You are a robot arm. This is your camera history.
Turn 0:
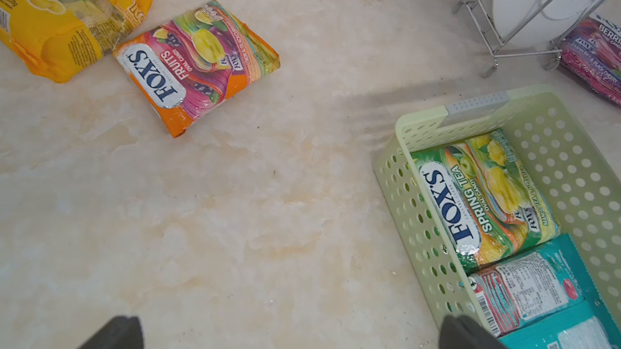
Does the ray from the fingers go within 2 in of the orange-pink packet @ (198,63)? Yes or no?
no

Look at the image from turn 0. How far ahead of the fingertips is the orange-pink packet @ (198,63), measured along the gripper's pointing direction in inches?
12.4

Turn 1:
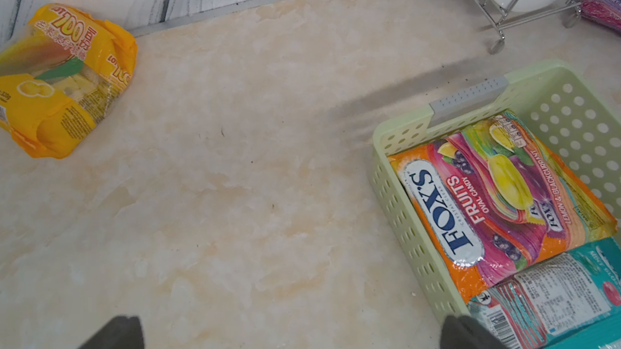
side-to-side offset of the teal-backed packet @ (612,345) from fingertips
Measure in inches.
10.3 to the right

